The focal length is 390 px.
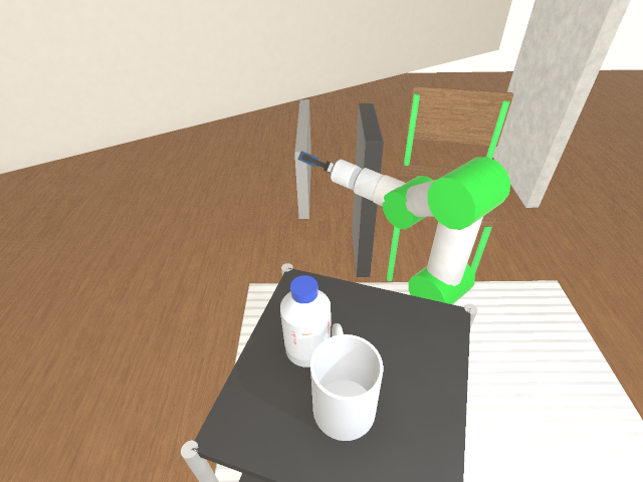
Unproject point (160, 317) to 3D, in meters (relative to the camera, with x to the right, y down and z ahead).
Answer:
(-0.768, 0.366, 1.850)

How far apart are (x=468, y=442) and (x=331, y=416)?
37.9cm

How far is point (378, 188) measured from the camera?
2.478 ft

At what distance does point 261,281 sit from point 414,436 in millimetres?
1648

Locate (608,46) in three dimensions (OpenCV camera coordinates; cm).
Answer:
(134.5, -91.2, 182.3)

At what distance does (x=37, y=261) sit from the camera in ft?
7.050

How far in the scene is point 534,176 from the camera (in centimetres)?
234.0

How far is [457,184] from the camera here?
0.511 meters

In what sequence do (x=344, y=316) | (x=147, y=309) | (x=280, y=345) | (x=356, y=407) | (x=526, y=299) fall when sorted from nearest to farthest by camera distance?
(x=356, y=407) < (x=280, y=345) < (x=344, y=316) < (x=526, y=299) < (x=147, y=309)

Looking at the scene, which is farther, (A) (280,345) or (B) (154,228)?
(B) (154,228)

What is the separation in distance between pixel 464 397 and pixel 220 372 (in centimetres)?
137.5

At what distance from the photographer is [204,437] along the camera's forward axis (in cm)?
42.1

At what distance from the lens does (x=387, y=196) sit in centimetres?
74.4

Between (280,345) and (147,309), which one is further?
(147,309)

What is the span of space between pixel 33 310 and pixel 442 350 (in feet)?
6.889

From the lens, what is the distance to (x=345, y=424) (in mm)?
389

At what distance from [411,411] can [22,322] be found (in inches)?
81.61

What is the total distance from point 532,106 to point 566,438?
2235 mm

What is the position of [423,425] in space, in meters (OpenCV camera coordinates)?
(0.112, 0.203, 0.427)

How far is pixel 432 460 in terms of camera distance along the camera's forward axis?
40.1cm

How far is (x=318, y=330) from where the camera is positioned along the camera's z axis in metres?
0.438

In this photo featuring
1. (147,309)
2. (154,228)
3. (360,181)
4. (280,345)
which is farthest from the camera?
(154,228)

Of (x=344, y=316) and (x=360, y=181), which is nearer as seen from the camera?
(x=344, y=316)
